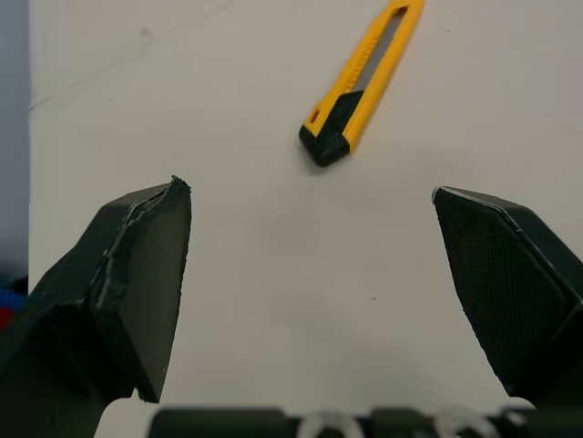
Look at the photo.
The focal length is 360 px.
Input: Say which is more distant from the camera: the spot at pixel (126, 247) or the yellow utility knife at (363, 79).
Output: The yellow utility knife at (363, 79).
Input: Distance of the yellow utility knife at (363, 79) relative to the spot at pixel (372, 52)?
Output: Roughly 27 millimetres.
Input: Depth-wise, which is further back, the spot at pixel (367, 154) or the spot at pixel (453, 253)?
Output: The spot at pixel (367, 154).
Input: If you measured straight from the spot at pixel (126, 247) to the spot at pixel (367, 154) with a ruler, what would you get?
Output: Roughly 175 millimetres.
Input: Which object lies further away from the lens, the spot at pixel (372, 52) or the spot at pixel (83, 248)?
Output: The spot at pixel (372, 52).
